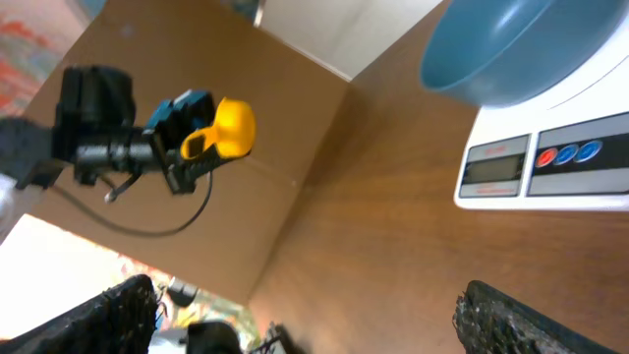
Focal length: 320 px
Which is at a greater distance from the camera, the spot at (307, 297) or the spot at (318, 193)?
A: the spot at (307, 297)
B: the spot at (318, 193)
B: the spot at (318, 193)
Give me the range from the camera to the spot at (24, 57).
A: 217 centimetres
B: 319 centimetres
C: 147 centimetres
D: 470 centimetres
A: 217 centimetres
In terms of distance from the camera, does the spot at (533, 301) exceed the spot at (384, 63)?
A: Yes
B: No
B: No
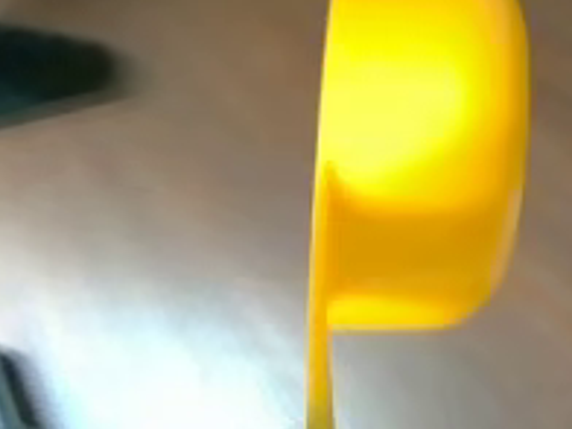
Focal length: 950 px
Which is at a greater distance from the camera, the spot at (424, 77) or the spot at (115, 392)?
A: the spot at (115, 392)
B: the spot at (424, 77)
A: the spot at (115, 392)
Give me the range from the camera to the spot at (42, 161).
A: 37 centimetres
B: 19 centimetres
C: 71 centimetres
C: 71 centimetres
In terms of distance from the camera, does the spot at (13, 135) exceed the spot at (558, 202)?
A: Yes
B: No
A: Yes
